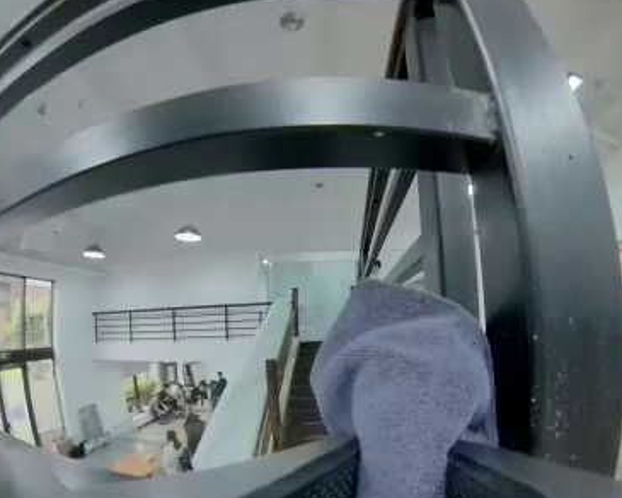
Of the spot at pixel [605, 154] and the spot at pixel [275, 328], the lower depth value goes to the spot at pixel [605, 154].
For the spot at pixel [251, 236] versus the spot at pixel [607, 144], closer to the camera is the spot at pixel [607, 144].
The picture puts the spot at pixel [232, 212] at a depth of 6.84 m.
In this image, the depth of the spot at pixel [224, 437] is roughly 2.31 m.
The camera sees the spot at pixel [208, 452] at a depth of 1.99 m.
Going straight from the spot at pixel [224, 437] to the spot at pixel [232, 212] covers 5.40 m.
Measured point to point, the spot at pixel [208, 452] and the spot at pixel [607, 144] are 6.15 m apart.
